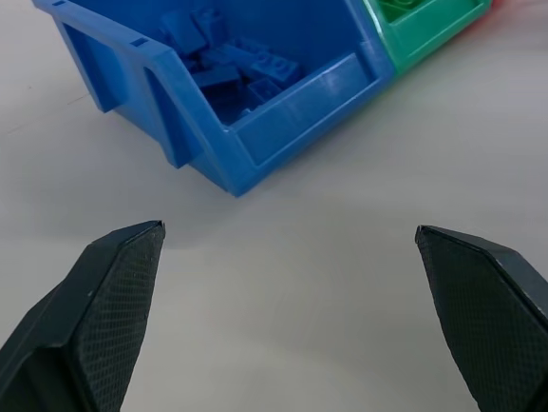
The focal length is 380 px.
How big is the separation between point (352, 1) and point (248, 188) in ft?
0.37

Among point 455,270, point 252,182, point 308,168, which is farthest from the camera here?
point 308,168

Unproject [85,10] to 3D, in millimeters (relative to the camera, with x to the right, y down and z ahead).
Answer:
(-102, -105, 199)

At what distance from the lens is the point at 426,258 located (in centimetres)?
9.8

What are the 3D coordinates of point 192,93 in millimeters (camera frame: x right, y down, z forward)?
(-33, -46, 152)

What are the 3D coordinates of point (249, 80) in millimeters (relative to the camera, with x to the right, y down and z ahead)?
(-16, -83, 247)

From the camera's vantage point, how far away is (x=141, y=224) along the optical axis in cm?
9.4

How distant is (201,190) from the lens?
0.723 ft

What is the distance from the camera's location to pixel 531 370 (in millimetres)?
61

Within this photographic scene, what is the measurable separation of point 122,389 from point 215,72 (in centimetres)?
21.2

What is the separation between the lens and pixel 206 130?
155 millimetres

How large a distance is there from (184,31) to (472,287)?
0.26 metres

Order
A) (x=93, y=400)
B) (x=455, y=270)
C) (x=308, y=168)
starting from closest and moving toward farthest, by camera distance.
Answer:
(x=93, y=400)
(x=455, y=270)
(x=308, y=168)

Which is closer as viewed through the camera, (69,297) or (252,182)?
(69,297)

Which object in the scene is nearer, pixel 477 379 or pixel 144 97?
pixel 477 379

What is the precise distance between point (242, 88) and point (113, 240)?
183mm

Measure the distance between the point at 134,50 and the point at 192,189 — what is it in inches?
3.39

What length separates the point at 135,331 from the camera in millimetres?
78

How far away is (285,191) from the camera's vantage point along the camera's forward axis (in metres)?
0.21

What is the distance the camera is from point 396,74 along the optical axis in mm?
206

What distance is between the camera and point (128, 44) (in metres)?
0.16

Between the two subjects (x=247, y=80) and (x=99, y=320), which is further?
(x=247, y=80)
